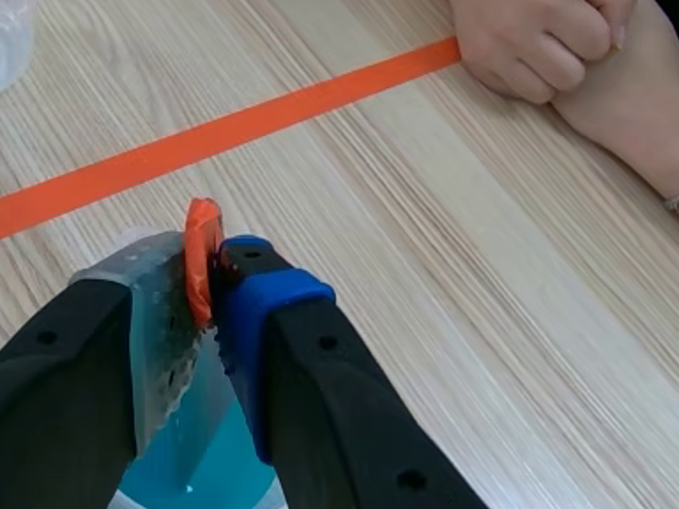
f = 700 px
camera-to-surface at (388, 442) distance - 73 millimeters.
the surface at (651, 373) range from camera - 391 millimeters.
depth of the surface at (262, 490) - 252 millimeters.
